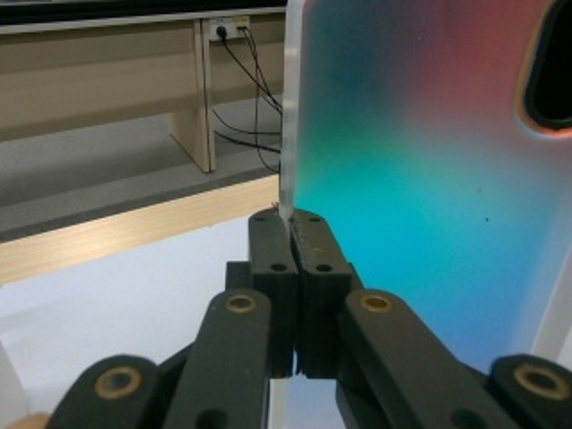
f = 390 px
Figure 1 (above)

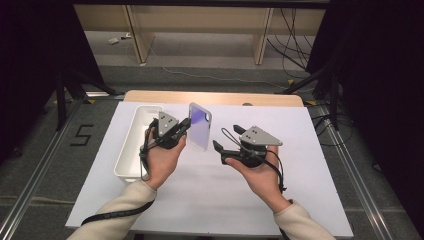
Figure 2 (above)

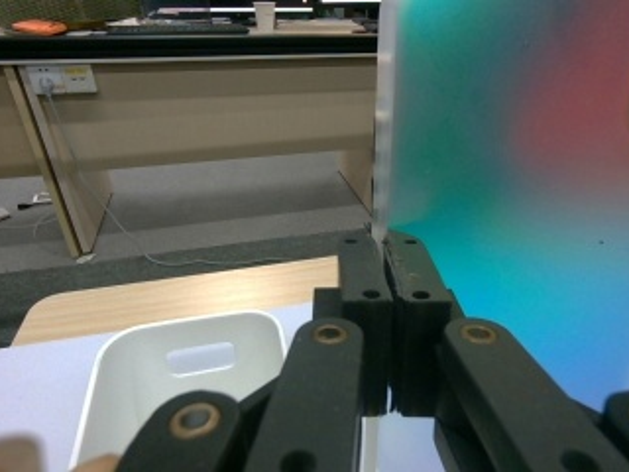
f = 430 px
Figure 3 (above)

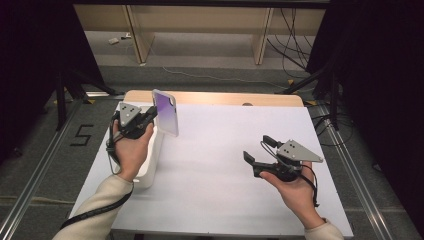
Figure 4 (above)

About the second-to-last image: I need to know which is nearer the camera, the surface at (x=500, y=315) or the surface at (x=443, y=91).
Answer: surface at (x=443, y=91)
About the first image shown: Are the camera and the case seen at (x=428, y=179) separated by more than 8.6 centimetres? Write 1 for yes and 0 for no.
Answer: 1
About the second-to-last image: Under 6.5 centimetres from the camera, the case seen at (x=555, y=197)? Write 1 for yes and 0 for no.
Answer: 0
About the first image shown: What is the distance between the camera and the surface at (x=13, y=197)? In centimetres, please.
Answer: 162.2
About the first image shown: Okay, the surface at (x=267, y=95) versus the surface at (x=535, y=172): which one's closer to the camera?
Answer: surface at (x=535, y=172)
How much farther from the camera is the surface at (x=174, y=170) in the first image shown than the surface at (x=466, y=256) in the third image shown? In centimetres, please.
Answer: 176.7
